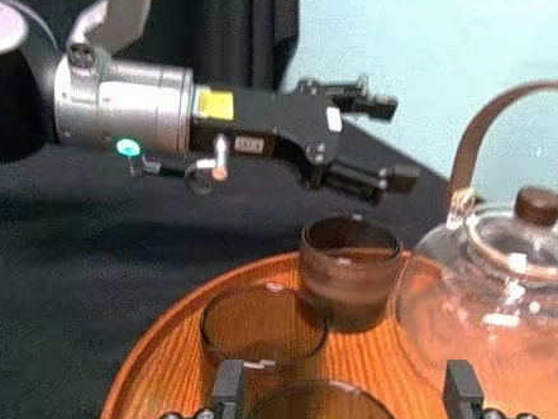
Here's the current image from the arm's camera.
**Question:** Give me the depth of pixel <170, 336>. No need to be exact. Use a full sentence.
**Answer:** The image puts pixel <170, 336> at a depth of 13 inches.

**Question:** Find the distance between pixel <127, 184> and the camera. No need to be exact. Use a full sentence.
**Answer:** Pixel <127, 184> sits 22 inches from the camera.

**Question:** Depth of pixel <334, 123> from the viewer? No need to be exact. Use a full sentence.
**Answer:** Measured from the camera, pixel <334, 123> is 13 inches away.

